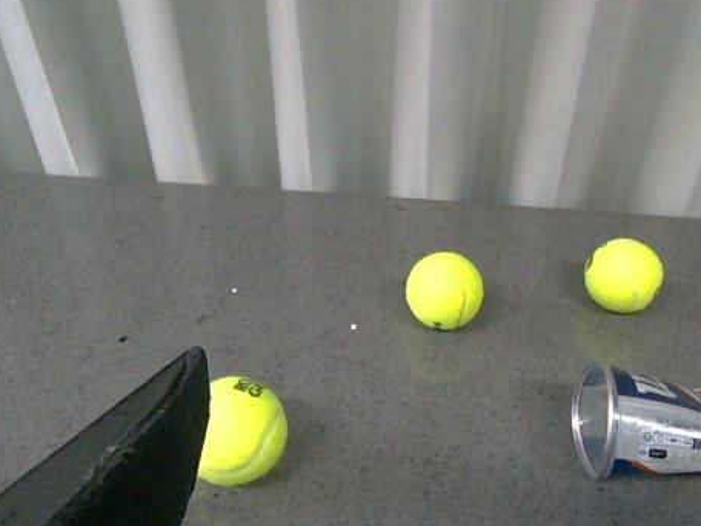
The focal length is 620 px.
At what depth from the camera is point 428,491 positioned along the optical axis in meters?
0.400

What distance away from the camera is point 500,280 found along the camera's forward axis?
60.3 cm

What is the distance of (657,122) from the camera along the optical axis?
667 millimetres

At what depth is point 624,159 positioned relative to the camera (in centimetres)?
69.9

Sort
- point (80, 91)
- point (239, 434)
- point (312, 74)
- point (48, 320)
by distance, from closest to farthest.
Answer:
point (239, 434)
point (48, 320)
point (312, 74)
point (80, 91)

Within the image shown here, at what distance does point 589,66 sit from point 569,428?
38.7cm

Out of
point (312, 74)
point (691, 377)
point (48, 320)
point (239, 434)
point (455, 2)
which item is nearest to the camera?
point (239, 434)

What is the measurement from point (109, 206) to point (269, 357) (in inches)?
12.95

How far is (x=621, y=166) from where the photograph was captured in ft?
2.315

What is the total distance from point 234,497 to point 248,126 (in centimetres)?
46.5

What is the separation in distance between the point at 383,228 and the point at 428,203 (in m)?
0.084

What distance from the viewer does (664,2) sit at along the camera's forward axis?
0.598m

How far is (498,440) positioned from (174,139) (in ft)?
1.706

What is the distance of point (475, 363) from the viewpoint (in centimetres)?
50.2

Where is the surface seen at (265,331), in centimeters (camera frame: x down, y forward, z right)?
(5.8, 53.4, -7.2)

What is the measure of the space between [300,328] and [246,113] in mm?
312

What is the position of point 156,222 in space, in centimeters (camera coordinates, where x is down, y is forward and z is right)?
(-4.5, 69.1, -21.3)

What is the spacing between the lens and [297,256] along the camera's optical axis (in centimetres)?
63.6

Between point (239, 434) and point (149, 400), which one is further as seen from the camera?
point (239, 434)

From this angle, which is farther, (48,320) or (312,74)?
(312,74)

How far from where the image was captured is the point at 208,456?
0.377 m

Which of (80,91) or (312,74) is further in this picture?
(80,91)

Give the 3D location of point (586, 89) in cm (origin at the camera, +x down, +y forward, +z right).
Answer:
(-18.7, 64.0, 25.5)
